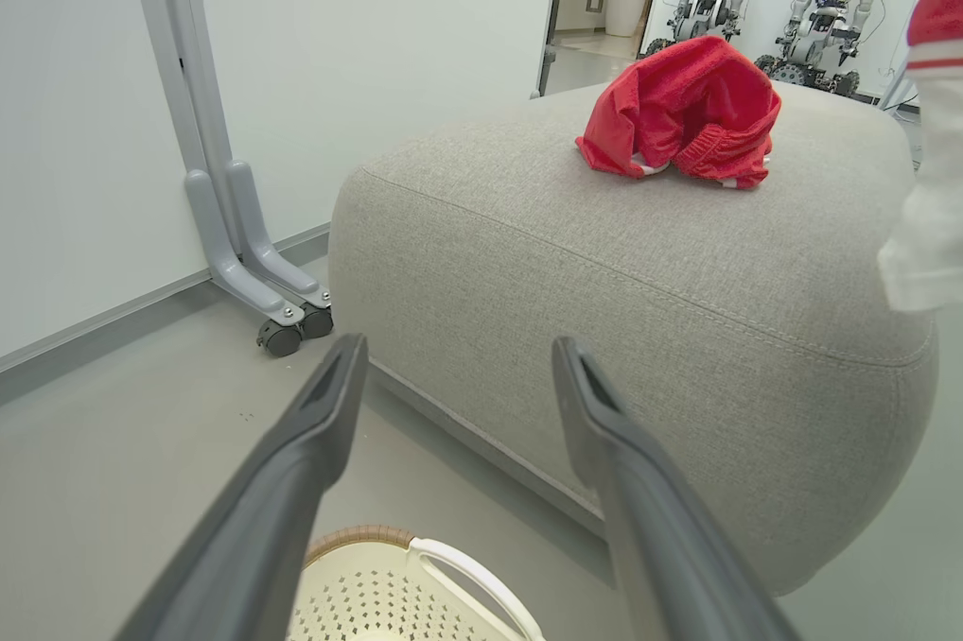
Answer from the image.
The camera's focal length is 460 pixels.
What does the garment at 686,110 measure lengthwise, in cm? Just the number.
=> 14.3
Between the caster at 278,338 and the basket at 388,625, which is further from where the shot was taken?
=> caster
how wide would u say the garment at 686,110 is
Give it in cm. Just the number.
=> 9.1
camera to the garment at 686,110 distance pls
Give it in cm. Just the number.
=> 37.6
